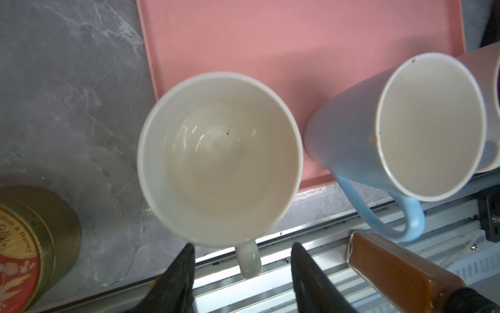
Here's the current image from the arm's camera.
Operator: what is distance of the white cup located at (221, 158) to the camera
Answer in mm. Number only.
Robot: 180
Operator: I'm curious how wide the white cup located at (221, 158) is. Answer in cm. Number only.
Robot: 8.1
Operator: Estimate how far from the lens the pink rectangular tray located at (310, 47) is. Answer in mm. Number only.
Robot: 202
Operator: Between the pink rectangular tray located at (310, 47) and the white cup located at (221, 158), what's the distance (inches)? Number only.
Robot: 6.1
